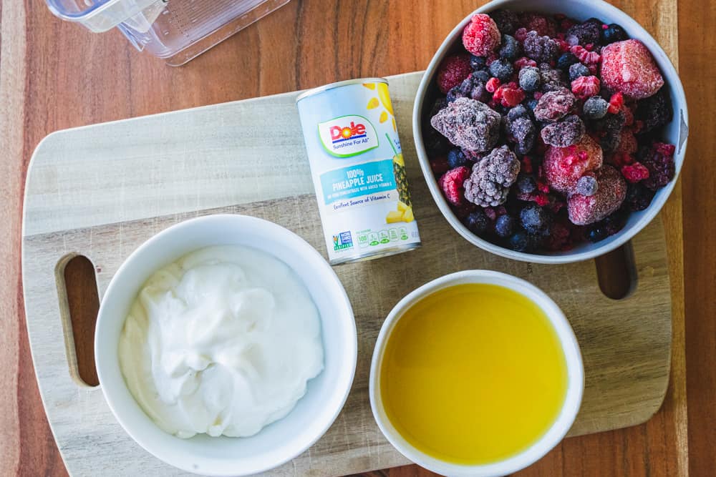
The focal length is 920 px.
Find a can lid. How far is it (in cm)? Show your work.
Location: (339, 86)
Opposite edges: (296, 96), (384, 78)
Apparent size = sqrt((384 - 296)^2 + (96 - 78)^2) = 90 px
Actual size: about 5.0 cm
Depth = focal length * actual size / apparent size = 920 * 5.0 / 90 = 51.1 cm
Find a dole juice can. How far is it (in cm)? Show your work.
Location: (358, 169)
Opposite edges: (339, 82), (376, 257)
Apparent size = sqrt((376 - 339)^2 + (257 - 82)^2) = 179 px
Actual size: about 9.9 cm
Depth = focal length * actual size / apparent size = 920 * 9.9 / 179 = 50.9 cm
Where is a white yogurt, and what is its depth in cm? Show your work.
Location: (220, 342)
Opposite edges: (130, 390), (309, 297)
Apparent size = sqrt((309 - 130)^2 + (390 - 297)^2) = 202 px
Actual size: about 11.1 cm
Depth = focal length * actual size / apparent size = 920 * 11.1 / 202 = 50.6 cm
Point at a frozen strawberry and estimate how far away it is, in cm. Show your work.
Location: (630, 69)
Opposite edges: (603, 48), (656, 91)
Apparent size = sqrt((656 - 603)^2 + (91 - 48)^2) = 68 px
Actual size: about 3.6 cm
Depth = focal length * actual size / apparent size = 920 * 3.6 / 68 = 48.7 cm
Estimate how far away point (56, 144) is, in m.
0.546
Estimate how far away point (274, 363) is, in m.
0.503
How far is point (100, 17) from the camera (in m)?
0.543
